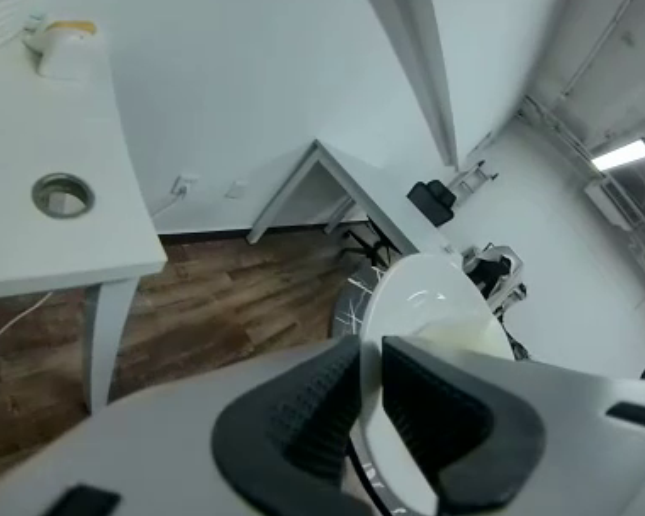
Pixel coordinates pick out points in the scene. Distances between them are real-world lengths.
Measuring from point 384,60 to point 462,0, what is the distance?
1.421ft

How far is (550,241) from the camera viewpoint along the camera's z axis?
126.33 inches

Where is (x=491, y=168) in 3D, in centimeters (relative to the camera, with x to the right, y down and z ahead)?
(287.3, -147.8, 358.0)

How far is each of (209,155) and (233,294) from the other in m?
0.637

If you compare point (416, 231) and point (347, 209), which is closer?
point (416, 231)

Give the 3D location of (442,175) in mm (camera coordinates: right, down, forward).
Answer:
(1838, -1256, 3512)

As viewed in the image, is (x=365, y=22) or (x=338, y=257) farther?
(x=338, y=257)

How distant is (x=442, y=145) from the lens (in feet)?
7.940

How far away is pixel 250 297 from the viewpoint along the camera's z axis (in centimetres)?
127.0

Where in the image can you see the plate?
(406, 287)

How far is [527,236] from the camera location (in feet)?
11.194

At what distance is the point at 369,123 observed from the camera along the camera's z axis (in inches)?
51.36

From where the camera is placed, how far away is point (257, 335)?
115.7 cm

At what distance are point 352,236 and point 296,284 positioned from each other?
1162 millimetres

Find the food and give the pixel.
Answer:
(471, 335)

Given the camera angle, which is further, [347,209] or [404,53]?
[347,209]

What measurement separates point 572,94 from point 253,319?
4128 millimetres

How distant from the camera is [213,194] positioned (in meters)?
1.052

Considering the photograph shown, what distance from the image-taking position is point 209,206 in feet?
3.607
